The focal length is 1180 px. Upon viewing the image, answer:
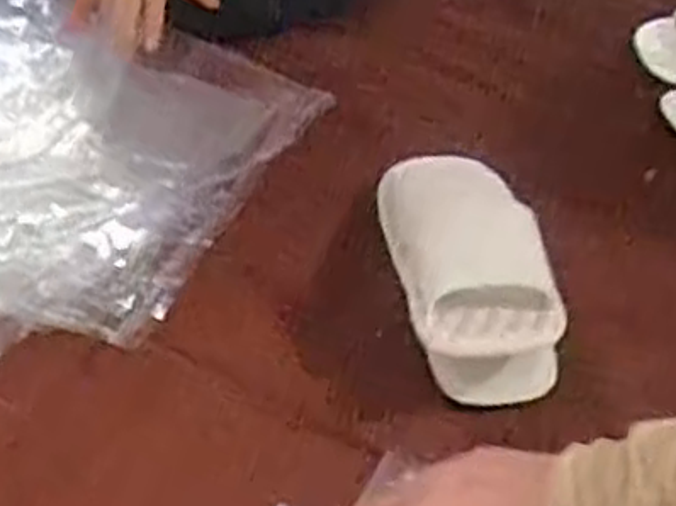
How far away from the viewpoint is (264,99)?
96.1 centimetres

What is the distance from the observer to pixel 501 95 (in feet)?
3.448

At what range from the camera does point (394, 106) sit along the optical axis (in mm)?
1067

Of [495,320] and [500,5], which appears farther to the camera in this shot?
[500,5]

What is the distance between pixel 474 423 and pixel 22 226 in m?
0.351

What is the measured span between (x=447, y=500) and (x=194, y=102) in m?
0.568

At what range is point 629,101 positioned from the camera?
1020mm

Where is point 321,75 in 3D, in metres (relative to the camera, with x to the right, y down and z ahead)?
(-0.015, -0.160, 1.061)

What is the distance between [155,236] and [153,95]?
18.9cm

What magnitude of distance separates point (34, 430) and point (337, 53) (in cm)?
45.7

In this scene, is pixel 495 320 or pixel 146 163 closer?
pixel 495 320

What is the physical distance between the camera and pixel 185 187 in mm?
883

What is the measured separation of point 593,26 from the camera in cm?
105.8

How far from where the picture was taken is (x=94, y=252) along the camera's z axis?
84.9 cm

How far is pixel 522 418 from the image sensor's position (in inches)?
30.17

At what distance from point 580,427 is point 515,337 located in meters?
0.076

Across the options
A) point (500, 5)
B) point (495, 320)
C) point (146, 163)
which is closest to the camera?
point (495, 320)

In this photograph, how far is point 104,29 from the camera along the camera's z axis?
0.975m

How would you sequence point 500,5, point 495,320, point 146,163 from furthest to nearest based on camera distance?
1. point 500,5
2. point 146,163
3. point 495,320

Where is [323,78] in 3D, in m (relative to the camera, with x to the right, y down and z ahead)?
(-0.013, -0.158, 1.063)

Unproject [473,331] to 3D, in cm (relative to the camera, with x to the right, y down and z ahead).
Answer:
(8.5, 4.9, 75.1)
